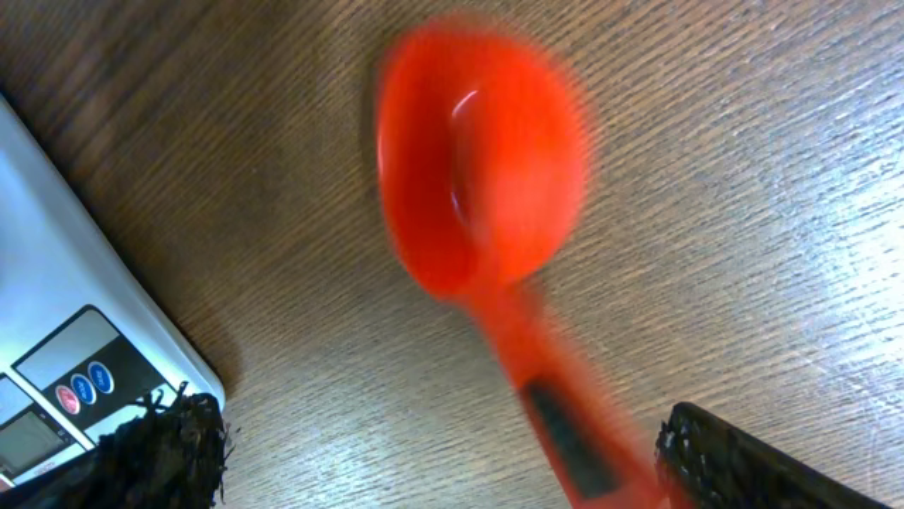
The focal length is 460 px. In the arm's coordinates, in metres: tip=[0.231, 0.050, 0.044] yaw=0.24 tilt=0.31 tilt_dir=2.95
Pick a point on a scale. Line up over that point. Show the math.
Scale: pixel (95, 351)
Going straight down, the gripper lands at: (495, 315)
Error right in the image ≈ -0.152 m
Error up in the image ≈ -0.027 m
Image right, in the arm's axes = (cos(yaw), sin(yaw)) = (cos(0.24), sin(0.24)) = (0.971, 0.238)
Image up, in the arm's axes = (-sin(yaw), cos(yaw)) = (-0.238, 0.971)
Move = error right × image right + error up × image up = -0.152 × (0.971, 0.238) + (-0.027) × (-0.238, 0.971) = (-0.141, -0.062) m
Target = tip + move = (0.231, 0.050) + (-0.141, -0.062) = (0.090, -0.012) m
Length of the move = √((-0.141)² + (-0.062)²) = 0.154 m
Already lined up (within 0.02 m)? 0.154 ≥ 0.02, so no
